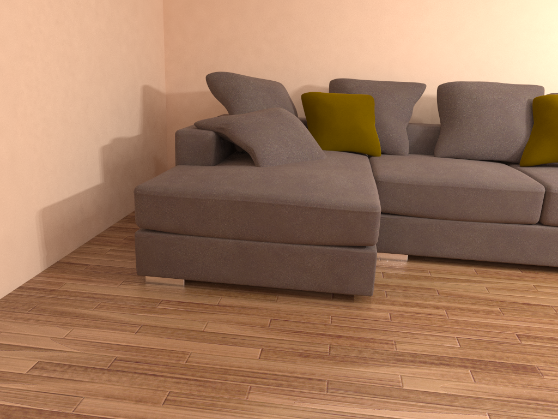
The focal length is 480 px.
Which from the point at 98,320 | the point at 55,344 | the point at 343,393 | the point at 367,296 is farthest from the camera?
the point at 367,296

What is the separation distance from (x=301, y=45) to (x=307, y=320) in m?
2.68

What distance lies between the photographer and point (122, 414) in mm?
1651

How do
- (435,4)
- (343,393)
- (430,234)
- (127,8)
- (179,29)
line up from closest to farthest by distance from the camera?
(343,393) < (430,234) < (127,8) < (435,4) < (179,29)

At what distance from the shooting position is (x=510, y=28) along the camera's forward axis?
3.91 metres

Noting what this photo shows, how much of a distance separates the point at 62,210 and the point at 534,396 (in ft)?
8.54

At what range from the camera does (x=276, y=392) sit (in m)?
1.79

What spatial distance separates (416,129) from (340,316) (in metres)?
1.99

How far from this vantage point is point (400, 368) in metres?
1.96

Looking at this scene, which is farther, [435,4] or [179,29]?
[179,29]

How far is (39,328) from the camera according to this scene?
2.16 metres

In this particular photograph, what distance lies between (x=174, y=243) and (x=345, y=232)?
89cm

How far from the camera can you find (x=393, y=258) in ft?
10.2

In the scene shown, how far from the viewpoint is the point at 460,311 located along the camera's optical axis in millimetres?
2458

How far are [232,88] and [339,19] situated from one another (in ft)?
4.10

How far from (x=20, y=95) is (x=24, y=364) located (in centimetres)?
134

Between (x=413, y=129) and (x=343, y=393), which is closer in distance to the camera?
(x=343, y=393)

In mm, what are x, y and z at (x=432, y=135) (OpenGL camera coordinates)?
(1204, 582, -3778)

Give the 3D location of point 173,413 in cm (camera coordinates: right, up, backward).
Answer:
(-36, -70, -166)

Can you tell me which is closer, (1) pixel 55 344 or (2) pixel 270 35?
(1) pixel 55 344

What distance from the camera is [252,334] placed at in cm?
218

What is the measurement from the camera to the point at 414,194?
2922 millimetres

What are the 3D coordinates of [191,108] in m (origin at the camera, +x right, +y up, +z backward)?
(-0.80, 0.93, -4.44)
